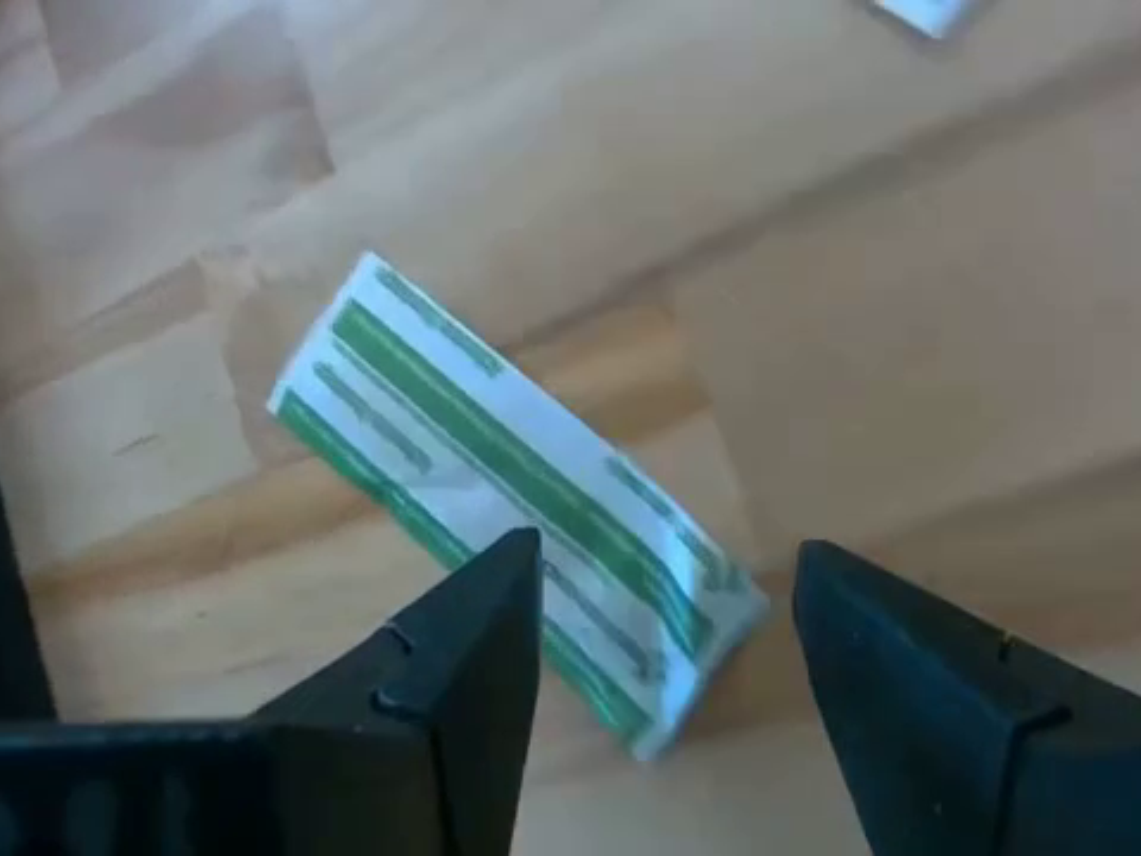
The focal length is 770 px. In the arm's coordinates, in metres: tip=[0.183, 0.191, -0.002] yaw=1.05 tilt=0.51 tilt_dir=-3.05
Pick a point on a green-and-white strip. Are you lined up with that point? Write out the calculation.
Green-and-white strip: pixel (517, 502)
Spot straight below the gripper: (679, 567)
Offset right in the image ≈ -0.026 m
Offset up in the image ≈ 0.009 m
Image right, in the arm's axes = (cos(yaw), sin(yaw)) = (cos(1.05), sin(1.05)) = (0.498, 0.867)
Image up, in the arm's axes = (-sin(yaw), cos(yaw)) = (-0.867, 0.498)
Move = offset right * image right + offset up * image up = -0.026 * (0.498, 0.867) + 0.009 * (-0.867, 0.498) = (-0.021, -0.018) m
Target = tip + move = (0.183, 0.191) + (-0.021, -0.018) = (0.162, 0.173) m
Length of the move = sqrt((-0.021)^2 + (-0.018)^2) = 0.028 m
Lined up (within 0.02 m)? 0.028 >= 0.02, so no
